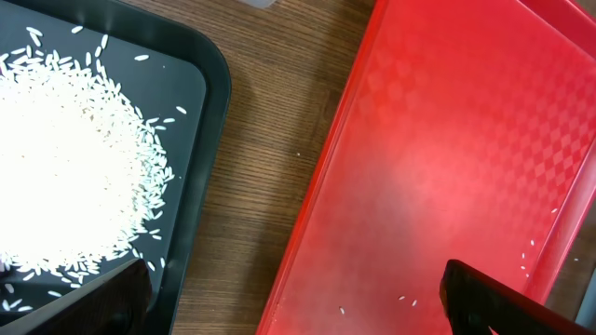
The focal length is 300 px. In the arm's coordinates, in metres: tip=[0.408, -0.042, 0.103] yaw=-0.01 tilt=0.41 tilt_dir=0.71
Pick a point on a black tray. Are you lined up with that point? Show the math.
Black tray: at (182, 75)
Going straight down, the gripper lands at: (244, 187)
Gap right in the picture ≈ -0.035 m
Gap up in the picture ≈ 0.070 m
Picture right, in the arm's axes = (cos(yaw), sin(yaw)) = (cos(-0.01), sin(-0.01)) = (1.000, -0.010)
Picture up, in the arm's axes = (-sin(yaw), cos(yaw)) = (0.010, 1.000)
Move = gap right × picture right + gap up × picture up = -0.035 × (1.000, -0.010) + 0.070 × (0.010, 1.000) = (-0.034, 0.070) m
New position = tip + move = (0.408, -0.042) + (-0.034, 0.070) = (0.374, 0.028) m
Length of the move = √((-0.034)² + 0.070²) = 0.078 m
Lined up (within 0.02 m)? 0.078 ≥ 0.02, so no
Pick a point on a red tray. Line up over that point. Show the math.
Red tray: at (453, 178)
Going straight down, the gripper lands at: (244, 187)
Gap right in the picture ≈ 0.175 m
Gap up in the picture ≈ -0.004 m
Picture right, in the arm's axes = (cos(yaw), sin(yaw)) = (cos(-0.01), sin(-0.01)) = (1.000, -0.010)
Picture up, in the arm's axes = (-sin(yaw), cos(yaw)) = (0.010, 1.000)
Move = gap right × picture right + gap up × picture up = 0.175 × (1.000, -0.010) + (-0.004) × (0.010, 1.000) = (0.175, -0.006) m
New position = tip + move = (0.408, -0.042) + (0.175, -0.006) = (0.583, -0.048) m
Length of the move = √(0.175² + (-0.006)²) = 0.175 m
Lined up already (within 0.02 m)? 0.175 ≥ 0.02, so no
